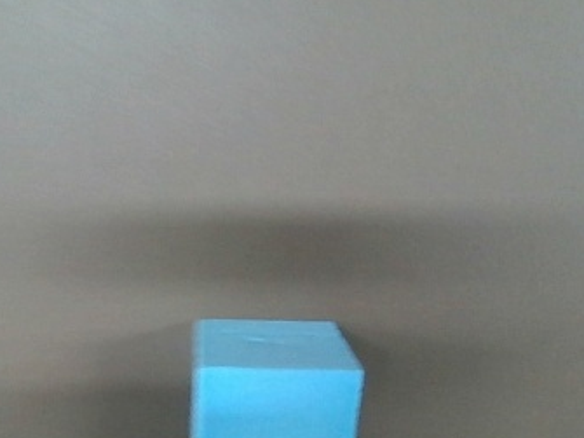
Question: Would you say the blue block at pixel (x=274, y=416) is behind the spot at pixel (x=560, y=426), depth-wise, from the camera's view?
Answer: no

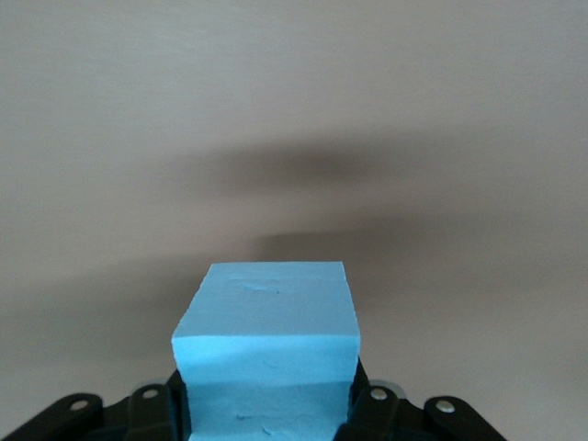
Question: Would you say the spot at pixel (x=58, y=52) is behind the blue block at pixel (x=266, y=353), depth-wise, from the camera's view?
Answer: yes

